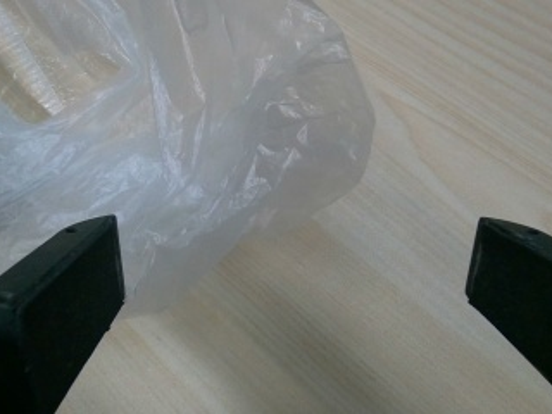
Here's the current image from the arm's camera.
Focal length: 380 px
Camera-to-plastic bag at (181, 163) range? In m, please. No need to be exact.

It's roughly 0.17 meters from the lens.

